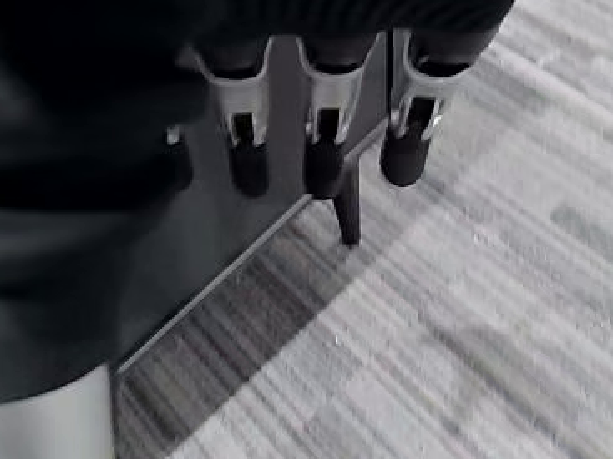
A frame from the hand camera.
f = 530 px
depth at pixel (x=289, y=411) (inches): 24
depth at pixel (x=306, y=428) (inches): 23
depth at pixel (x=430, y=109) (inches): 6
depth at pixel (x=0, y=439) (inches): 3
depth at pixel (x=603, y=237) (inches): 26
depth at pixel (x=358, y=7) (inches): 4
